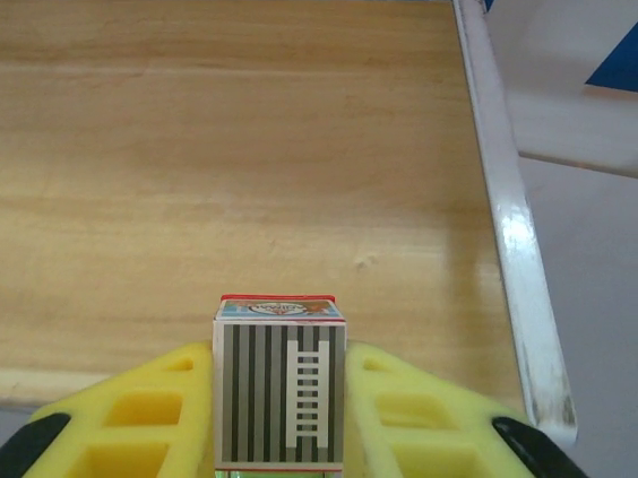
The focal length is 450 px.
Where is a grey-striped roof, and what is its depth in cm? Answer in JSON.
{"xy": [278, 393], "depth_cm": 8.2}
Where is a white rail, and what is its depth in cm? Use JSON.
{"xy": [502, 218], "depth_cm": 14.6}
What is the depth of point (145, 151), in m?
0.188
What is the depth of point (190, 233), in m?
0.170
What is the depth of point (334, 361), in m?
0.082
